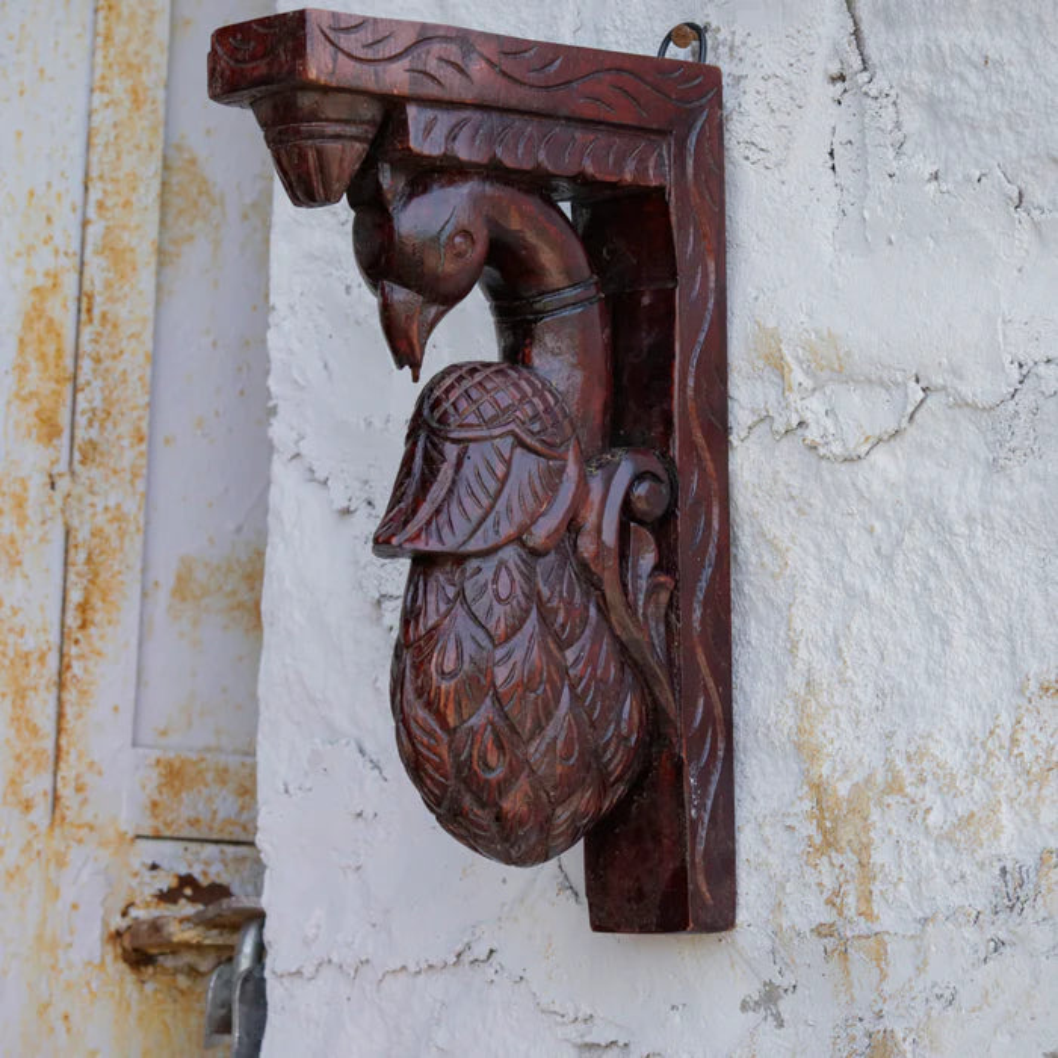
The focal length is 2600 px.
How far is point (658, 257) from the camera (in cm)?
110.2
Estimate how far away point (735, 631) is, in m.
1.12
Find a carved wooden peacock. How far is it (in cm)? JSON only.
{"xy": [511, 528], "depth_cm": 104.1}
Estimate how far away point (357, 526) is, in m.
1.30
